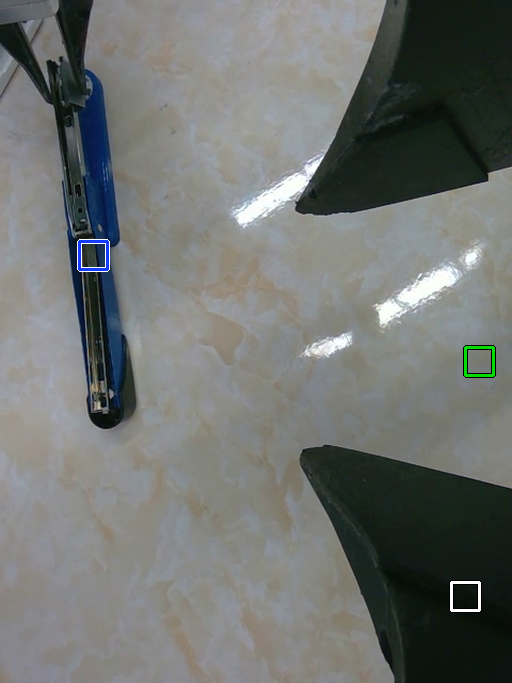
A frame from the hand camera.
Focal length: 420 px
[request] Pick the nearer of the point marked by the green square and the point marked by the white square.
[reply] the point marked by the white square
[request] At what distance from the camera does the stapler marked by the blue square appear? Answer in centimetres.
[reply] 30 cm
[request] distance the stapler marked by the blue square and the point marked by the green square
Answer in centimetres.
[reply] 28 cm
